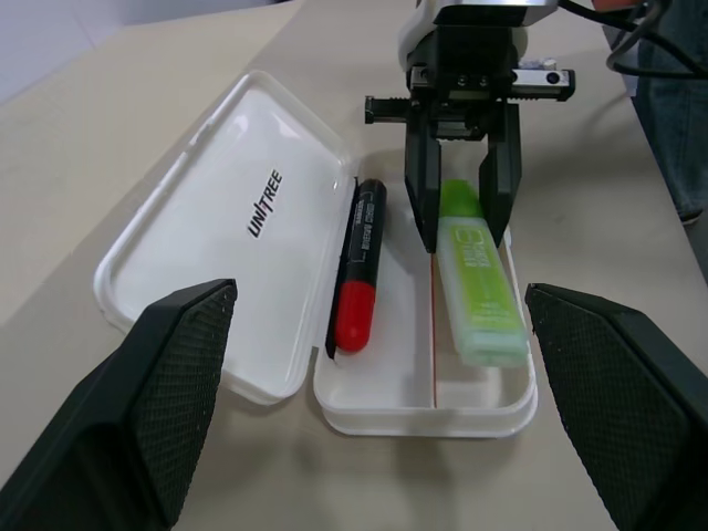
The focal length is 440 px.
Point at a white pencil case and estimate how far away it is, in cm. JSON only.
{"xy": [267, 210], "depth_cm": 21.4}
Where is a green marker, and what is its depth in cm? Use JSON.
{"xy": [478, 290], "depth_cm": 17.3}
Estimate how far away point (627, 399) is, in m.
0.067
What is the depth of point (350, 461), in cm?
16.6
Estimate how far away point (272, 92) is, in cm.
25.5
